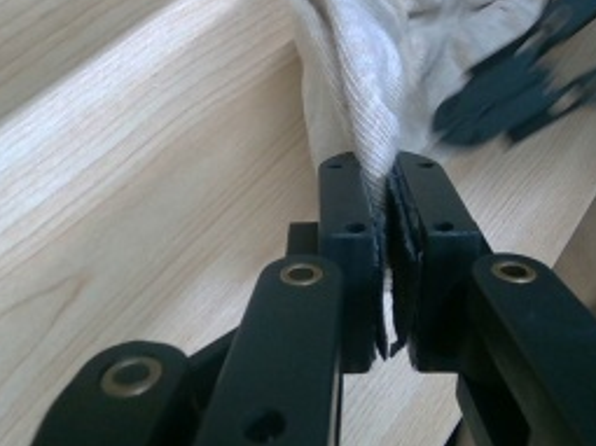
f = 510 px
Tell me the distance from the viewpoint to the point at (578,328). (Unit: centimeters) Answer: 6.0 cm
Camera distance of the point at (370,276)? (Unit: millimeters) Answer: 83 mm
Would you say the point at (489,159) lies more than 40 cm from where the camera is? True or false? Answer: False
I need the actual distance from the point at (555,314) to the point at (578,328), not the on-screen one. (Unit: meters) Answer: 0.003 m
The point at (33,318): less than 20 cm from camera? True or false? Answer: True
